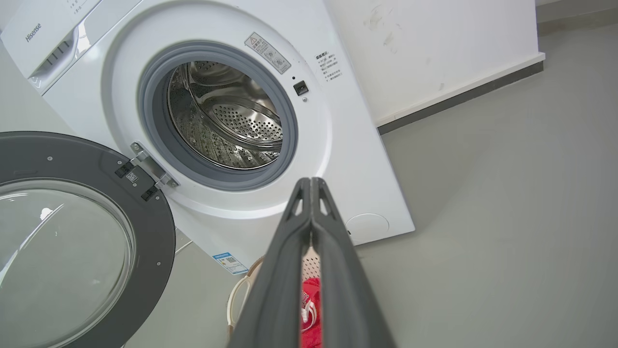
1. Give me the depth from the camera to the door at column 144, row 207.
21.1 inches.
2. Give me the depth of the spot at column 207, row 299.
33.1 inches.
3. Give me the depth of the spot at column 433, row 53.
35.1 inches.
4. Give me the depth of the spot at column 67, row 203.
17.0 inches.
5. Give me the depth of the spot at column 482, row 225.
22.8 inches.
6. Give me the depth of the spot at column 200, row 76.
32.7 inches.
